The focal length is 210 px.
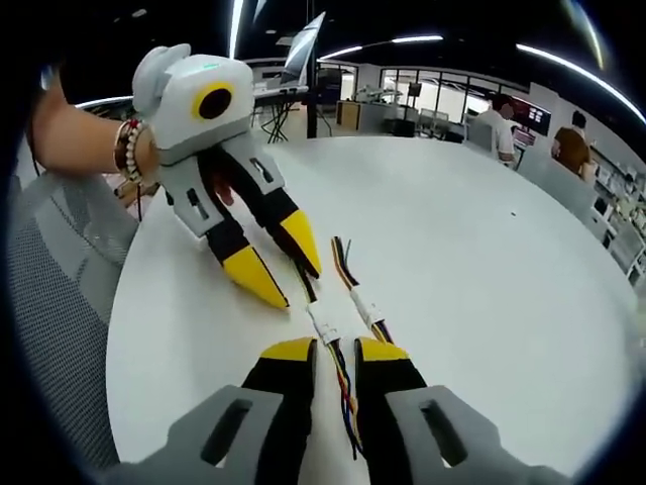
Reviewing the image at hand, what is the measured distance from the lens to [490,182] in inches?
16.39

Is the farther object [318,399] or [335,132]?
[335,132]

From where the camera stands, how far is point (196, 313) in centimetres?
13.5

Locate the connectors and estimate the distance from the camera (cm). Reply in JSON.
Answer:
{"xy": [325, 323], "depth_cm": 13.9}

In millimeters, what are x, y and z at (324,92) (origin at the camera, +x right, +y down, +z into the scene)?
(-181, -4233, 4785)

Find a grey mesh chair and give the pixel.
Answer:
(61, 303)

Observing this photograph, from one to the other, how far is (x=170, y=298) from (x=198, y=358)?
0.216ft

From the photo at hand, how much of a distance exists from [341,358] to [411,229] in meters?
0.16

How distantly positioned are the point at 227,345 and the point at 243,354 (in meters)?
0.01

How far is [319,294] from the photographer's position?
159mm

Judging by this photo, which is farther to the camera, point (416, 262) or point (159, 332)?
point (416, 262)

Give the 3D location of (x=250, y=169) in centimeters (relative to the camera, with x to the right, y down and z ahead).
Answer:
(-6.0, -5.7, 14.4)

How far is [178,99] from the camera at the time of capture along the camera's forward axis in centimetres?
7.4

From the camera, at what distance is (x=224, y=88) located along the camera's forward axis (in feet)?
0.29

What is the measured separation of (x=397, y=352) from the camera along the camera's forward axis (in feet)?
0.28

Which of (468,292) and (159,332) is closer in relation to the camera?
(159,332)

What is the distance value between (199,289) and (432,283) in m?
0.20

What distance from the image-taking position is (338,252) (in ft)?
0.64

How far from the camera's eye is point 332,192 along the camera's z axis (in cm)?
29.0
